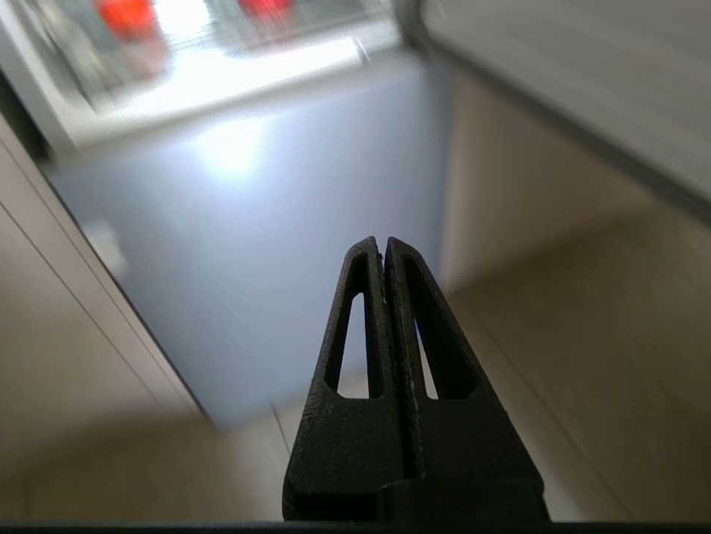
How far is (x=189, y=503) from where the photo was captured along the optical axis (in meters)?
1.090

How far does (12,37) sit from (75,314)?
1.627 ft

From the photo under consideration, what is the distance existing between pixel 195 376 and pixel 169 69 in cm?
61.2

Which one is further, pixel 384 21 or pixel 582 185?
pixel 582 185

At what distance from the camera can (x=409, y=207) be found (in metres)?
0.928

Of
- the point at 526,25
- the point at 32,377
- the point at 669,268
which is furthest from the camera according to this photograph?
the point at 669,268

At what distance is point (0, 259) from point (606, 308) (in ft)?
4.559

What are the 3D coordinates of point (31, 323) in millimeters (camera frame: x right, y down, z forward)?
(-583, 101, 842)

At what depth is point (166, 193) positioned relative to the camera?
696mm

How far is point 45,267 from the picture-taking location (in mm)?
785

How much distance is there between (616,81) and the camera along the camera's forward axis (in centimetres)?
48.2

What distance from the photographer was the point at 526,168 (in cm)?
112.2

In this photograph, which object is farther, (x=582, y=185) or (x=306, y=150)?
(x=582, y=185)

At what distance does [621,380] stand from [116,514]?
1.228m

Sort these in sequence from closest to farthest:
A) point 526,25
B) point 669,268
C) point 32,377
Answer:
point 526,25 < point 32,377 < point 669,268

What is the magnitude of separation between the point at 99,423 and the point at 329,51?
0.964 metres

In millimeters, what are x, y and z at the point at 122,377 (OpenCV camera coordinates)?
(-508, 239, 1030)

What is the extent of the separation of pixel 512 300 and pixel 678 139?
3.165 feet

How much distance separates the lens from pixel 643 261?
1427 millimetres

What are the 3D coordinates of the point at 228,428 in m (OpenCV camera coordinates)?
(-0.318, 0.401, 1.190)

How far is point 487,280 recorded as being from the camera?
142.5cm

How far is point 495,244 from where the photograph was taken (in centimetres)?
127.8

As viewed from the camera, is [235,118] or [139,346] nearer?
[235,118]
